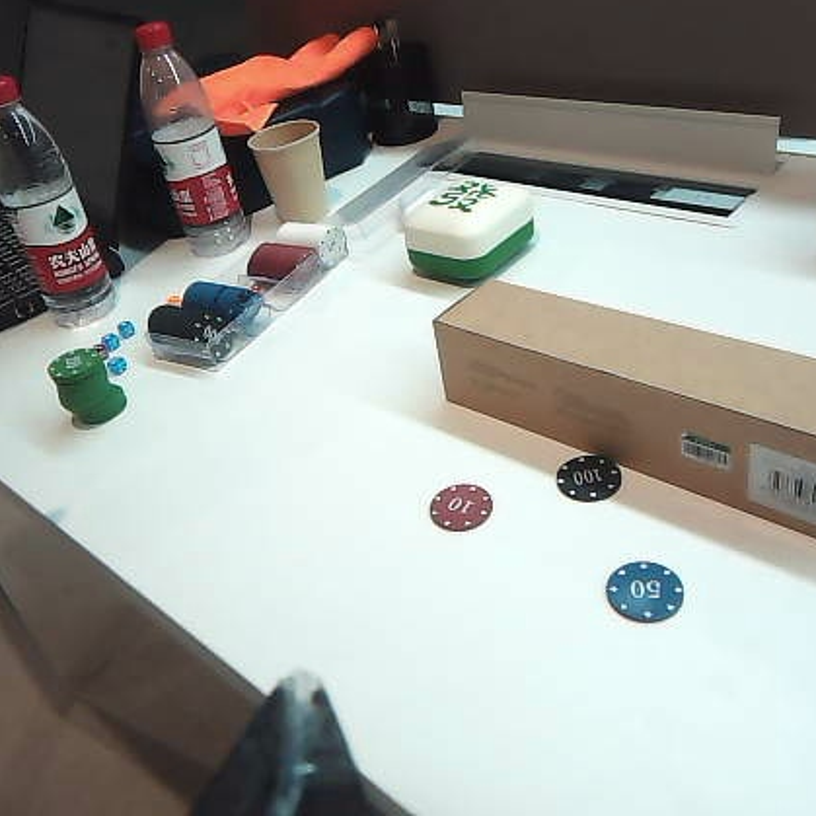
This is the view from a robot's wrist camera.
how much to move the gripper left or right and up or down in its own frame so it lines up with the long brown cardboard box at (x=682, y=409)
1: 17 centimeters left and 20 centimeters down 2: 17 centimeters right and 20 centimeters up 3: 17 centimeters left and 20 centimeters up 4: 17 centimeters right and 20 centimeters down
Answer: 4
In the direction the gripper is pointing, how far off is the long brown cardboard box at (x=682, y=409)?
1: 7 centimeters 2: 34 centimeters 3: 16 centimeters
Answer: 2
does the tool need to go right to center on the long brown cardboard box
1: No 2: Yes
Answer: 2
